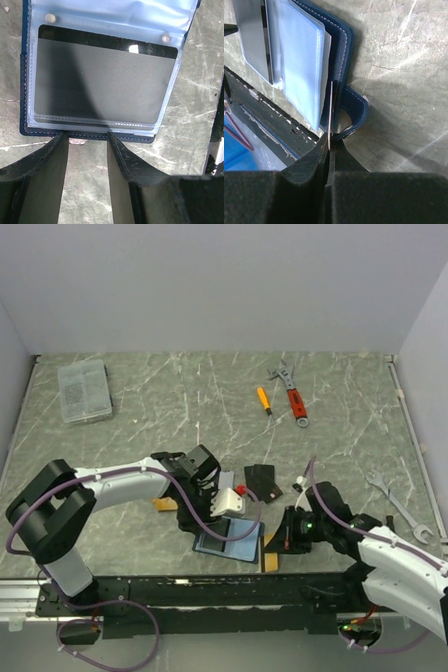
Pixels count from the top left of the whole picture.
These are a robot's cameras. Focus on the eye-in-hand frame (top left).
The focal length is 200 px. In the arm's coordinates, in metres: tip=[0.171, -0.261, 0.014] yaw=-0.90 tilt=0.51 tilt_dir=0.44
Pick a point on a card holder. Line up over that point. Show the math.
Card holder: at (103, 70)
Where the gripper would land: (87, 136)
Error right in the picture ≈ 0.010 m
Error up in the picture ≈ 0.050 m
Picture right, in the arm's axes = (cos(yaw), sin(yaw)) = (cos(-0.90), sin(-0.90)) = (0.622, -0.783)
Picture up, in the arm's axes = (-sin(yaw), cos(yaw)) = (0.783, 0.622)
Move = error right × picture right + error up × picture up = 0.010 × (0.622, -0.783) + 0.050 × (0.783, 0.622) = (0.045, 0.023) m
New position = tip + move = (0.171, -0.261) + (0.045, 0.023) = (0.216, -0.238) m
Distance to move = √(0.045² + 0.023²) = 0.051 m
Lined up before moving (within 0.02 m)? 0.051 ≥ 0.02, so no
